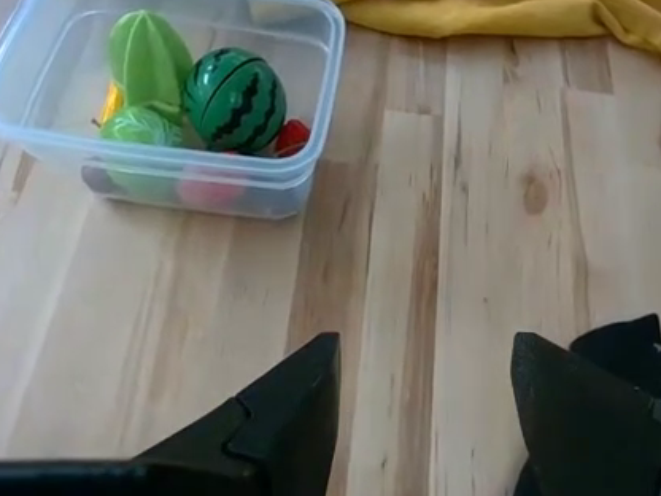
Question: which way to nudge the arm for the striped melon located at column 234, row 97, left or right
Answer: left

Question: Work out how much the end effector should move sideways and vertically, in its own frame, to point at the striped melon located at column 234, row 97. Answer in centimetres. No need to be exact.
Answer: 10 cm left, then 5 cm up

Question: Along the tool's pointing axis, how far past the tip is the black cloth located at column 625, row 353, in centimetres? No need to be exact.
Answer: approximately 18 cm

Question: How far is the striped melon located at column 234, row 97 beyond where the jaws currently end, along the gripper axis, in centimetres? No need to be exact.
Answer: approximately 21 cm

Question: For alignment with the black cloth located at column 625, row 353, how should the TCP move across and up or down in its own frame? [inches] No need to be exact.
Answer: 5 in right, then 4 in down

